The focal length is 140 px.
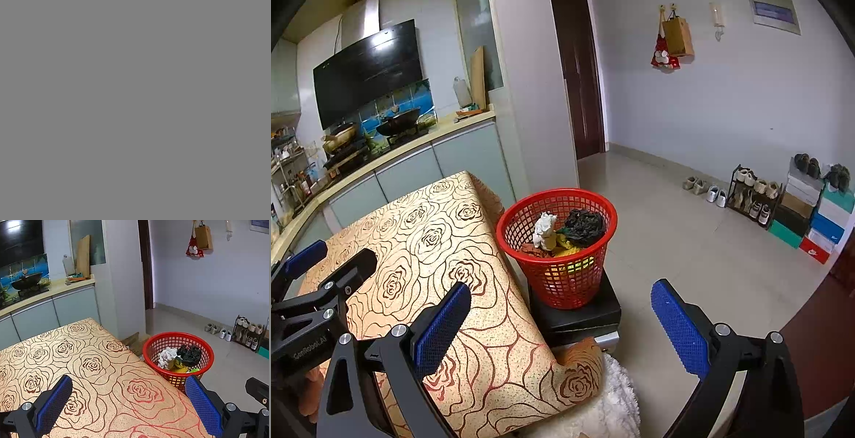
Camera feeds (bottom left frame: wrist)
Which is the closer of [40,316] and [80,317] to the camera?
[40,316]

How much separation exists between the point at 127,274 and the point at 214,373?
3.713ft

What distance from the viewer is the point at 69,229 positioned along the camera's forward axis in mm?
1249

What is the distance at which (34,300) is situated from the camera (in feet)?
2.877

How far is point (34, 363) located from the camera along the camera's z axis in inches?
14.04

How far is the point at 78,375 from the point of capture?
319mm

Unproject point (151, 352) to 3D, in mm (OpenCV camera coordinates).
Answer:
(55, 77, 458)

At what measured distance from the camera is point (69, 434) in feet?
0.594

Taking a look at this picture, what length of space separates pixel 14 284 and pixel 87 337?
1.030 metres

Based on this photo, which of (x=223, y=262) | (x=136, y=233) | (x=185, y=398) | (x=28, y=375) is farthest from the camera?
(x=223, y=262)

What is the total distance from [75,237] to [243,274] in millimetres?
1962

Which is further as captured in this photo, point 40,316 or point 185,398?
point 40,316

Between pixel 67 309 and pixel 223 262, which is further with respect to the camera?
pixel 223 262

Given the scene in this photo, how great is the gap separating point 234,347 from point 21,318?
2.116m

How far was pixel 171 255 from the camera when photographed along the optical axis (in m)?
2.007

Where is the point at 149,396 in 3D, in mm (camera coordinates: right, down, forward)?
(31, 131, 258)

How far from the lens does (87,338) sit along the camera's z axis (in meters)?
0.473

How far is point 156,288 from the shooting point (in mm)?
2533

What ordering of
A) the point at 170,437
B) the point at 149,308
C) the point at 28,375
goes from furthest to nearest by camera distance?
the point at 149,308, the point at 28,375, the point at 170,437

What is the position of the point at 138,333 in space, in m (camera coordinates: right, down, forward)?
(0.039, 0.038, 1.349)

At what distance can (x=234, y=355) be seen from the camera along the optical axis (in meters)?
1.280

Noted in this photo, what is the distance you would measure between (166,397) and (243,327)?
1678 millimetres

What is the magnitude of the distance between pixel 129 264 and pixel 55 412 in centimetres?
111.0
